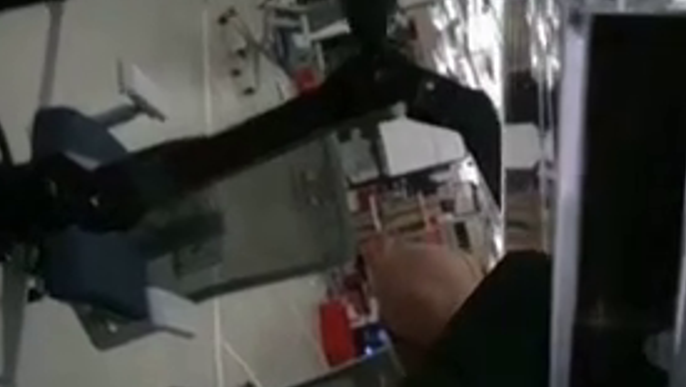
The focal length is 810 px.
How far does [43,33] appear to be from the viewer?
308.8 cm

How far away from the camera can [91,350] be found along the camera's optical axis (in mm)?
2694

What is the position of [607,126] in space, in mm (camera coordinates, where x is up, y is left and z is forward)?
(5, -21, 62)

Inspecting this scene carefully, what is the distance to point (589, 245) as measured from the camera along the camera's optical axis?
65mm

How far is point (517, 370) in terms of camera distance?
0.233ft

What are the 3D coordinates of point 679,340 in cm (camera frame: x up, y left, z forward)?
(-1.3, -2.9, 6.5)

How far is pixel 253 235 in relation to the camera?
243.5 centimetres

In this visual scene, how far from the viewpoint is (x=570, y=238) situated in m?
0.07

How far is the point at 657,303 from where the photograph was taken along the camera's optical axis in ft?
0.21

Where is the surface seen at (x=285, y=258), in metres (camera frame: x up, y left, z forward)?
(-0.188, 0.155, 2.460)

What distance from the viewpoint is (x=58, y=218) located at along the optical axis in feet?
2.51

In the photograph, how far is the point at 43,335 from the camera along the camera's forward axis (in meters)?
2.45
